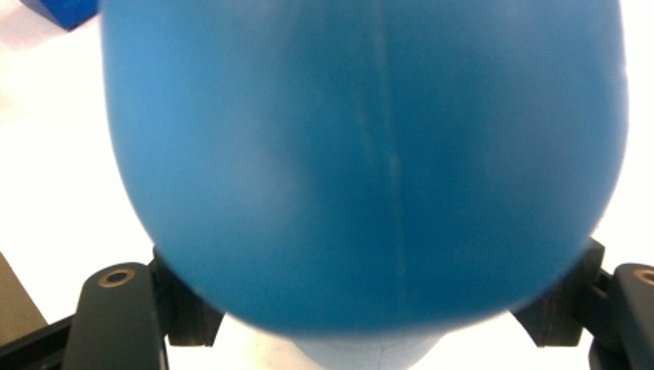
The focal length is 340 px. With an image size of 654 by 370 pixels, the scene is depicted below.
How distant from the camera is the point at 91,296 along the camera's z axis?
63mm

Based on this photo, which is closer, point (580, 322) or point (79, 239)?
point (580, 322)

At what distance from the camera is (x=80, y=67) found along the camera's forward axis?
0.294m

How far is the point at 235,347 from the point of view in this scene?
0.167 meters

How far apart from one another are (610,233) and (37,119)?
1.307ft

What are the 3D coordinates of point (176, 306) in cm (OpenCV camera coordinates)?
(-3.4, 2.8, 7.6)

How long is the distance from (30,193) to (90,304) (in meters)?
0.234

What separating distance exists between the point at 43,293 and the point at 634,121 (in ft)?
1.220

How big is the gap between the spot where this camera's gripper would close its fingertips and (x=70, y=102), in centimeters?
28.0

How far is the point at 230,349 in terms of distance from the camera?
16.6 cm

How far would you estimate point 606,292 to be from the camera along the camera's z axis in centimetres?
7.3

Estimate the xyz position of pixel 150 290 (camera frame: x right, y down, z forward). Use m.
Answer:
(-0.034, 0.021, 0.065)

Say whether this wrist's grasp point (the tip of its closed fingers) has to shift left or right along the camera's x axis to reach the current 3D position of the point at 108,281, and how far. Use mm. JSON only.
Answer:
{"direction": "left", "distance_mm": 53}

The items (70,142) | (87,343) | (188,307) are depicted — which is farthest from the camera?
(70,142)

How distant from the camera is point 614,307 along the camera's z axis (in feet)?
0.220

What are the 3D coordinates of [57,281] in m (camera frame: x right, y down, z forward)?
(-0.157, 0.057, 0.194)

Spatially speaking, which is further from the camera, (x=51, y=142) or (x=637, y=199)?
(x=51, y=142)

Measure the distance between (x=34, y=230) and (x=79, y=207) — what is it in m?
0.029

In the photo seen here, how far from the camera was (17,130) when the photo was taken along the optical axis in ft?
0.858

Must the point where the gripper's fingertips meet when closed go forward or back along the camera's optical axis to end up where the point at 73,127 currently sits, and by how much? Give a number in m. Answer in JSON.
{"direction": "forward", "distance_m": 0.145}

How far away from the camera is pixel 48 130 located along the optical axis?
25.8 centimetres

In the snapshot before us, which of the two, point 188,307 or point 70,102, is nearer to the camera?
point 188,307

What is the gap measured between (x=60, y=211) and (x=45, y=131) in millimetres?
83

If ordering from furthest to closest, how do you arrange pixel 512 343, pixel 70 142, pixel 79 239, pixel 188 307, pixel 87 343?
pixel 70 142 → pixel 79 239 → pixel 512 343 → pixel 188 307 → pixel 87 343

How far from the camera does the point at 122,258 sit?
197 millimetres

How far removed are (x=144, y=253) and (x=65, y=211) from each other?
0.233 feet

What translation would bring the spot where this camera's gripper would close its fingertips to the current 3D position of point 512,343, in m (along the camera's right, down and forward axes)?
(0.078, 0.068, 0.043)
